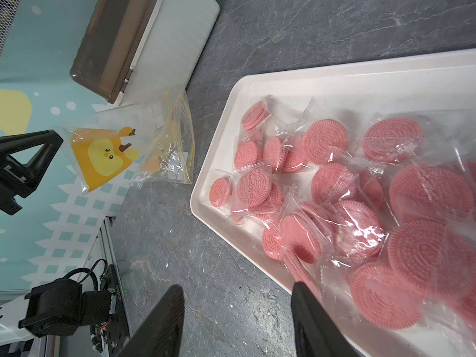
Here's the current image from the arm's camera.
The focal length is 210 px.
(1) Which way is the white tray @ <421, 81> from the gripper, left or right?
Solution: right
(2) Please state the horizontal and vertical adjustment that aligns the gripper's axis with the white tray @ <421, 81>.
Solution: right by 0.169 metres, up by 0.078 metres
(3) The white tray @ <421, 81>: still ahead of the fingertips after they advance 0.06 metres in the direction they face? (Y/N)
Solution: Y
